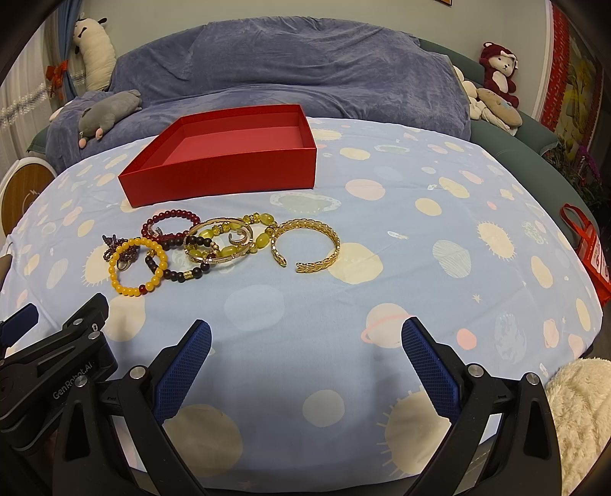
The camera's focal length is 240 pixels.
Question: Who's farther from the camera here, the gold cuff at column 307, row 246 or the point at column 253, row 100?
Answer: point at column 253, row 100

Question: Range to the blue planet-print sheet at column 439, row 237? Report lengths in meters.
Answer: 0.218

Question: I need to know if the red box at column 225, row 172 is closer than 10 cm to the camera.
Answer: nope

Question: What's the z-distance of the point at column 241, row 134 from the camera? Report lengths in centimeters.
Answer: 38.5

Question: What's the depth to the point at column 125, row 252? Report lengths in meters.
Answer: 0.180

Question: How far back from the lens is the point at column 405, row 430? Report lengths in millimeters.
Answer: 106

